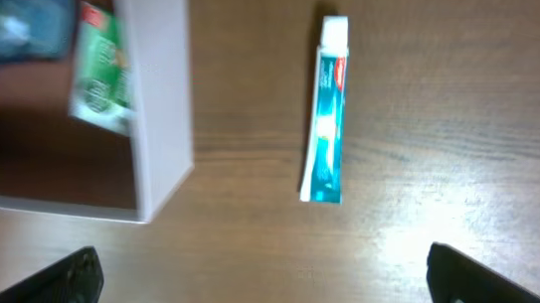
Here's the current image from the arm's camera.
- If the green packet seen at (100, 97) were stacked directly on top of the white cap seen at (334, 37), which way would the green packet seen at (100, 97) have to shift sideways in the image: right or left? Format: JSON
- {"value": "right"}
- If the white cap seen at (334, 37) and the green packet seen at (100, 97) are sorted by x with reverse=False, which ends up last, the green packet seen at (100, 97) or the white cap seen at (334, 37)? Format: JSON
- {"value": "the white cap"}
